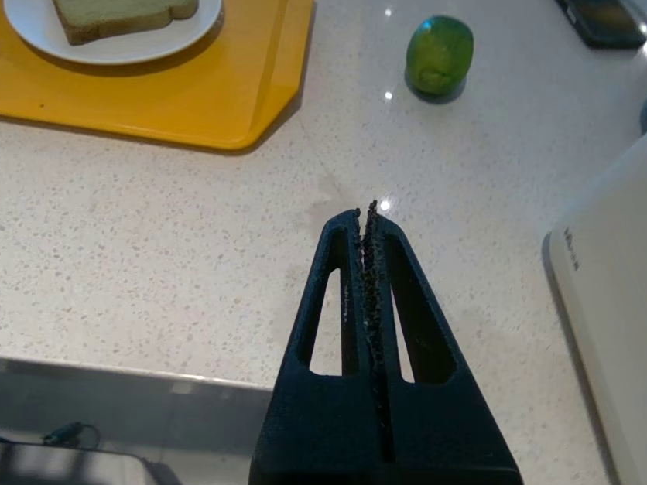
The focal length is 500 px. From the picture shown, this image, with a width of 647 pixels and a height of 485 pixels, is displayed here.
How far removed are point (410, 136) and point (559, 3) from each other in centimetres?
31.0

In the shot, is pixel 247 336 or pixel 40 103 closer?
pixel 247 336

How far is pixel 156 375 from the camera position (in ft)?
1.054

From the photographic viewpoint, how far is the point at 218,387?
322 millimetres

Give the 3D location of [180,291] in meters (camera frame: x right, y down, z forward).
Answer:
(-0.103, 0.035, 0.354)

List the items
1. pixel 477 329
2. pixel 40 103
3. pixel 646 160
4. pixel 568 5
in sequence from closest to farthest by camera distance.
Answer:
pixel 646 160 → pixel 477 329 → pixel 40 103 → pixel 568 5

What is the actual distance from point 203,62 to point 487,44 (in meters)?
0.302

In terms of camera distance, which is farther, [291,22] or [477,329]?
[291,22]

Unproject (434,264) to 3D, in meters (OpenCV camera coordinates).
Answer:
(0.083, 0.017, 0.381)

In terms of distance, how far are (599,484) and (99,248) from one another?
1.221ft

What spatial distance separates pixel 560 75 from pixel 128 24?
1.434ft

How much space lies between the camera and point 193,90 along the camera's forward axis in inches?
18.29

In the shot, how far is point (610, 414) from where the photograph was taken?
0.320 metres

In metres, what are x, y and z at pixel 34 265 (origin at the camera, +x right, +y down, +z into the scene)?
(-0.211, 0.017, 0.357)

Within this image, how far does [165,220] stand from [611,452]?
350mm

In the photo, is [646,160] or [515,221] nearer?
[646,160]

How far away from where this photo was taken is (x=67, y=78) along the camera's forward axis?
450mm

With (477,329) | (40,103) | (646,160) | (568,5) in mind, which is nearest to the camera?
(646,160)

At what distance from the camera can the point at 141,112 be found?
1.450 feet

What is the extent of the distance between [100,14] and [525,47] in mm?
435

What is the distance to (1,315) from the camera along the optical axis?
0.334 meters

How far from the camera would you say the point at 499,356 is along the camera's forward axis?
0.343m

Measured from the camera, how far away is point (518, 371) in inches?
13.30
